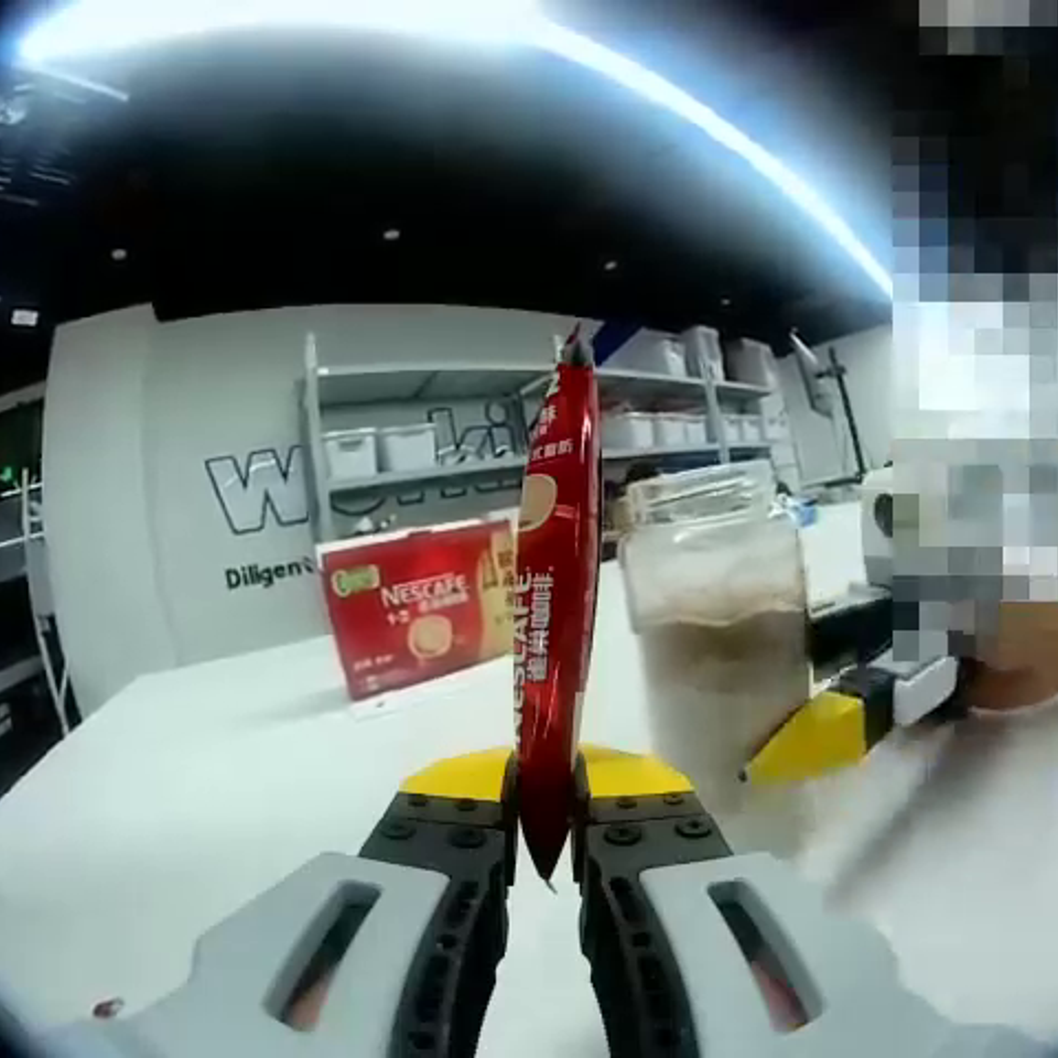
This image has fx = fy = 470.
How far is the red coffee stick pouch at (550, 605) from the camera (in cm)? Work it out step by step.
Real span ~ 1.6 cm
Endpoints: (517, 603), (594, 608)
Apparent span = sqrt((594 - 517)**2 + (608 - 603)**2) = 77 px
Depth = focal length * real span / apparent span = 470 * 1.6 / 77 = 9.8 cm
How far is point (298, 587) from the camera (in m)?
2.325
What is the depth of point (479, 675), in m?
0.512
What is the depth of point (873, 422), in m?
3.960
